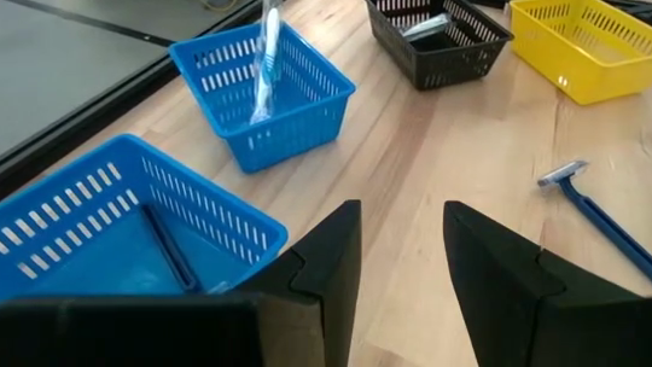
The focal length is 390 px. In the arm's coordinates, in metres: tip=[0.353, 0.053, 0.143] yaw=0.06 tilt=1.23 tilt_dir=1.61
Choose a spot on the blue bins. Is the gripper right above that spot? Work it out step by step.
Blue bins: at (287, 135)
Where the gripper would land: below the picture
Gap right in the picture ≈ -0.069 m
Gap up in the picture ≈ 0.175 m
Picture right, in the arm's axes = (cos(yaw), sin(yaw)) = (cos(0.06), sin(0.06)) = (0.998, 0.060)
Picture up, in the arm's axes = (-sin(yaw), cos(yaw)) = (-0.060, 0.998)
Move = gap right × picture right + gap up × picture up = -0.069 × (0.998, 0.060) + 0.175 × (-0.060, 0.998) = (-0.079, 0.171) m
Target = tip + move = (0.353, 0.053) + (-0.079, 0.171) = (0.274, 0.224) m
Length of the move = √((-0.079)² + 0.171²) = 0.188 m
Lined up (within 0.02 m)? 0.188 ≥ 0.02, so no
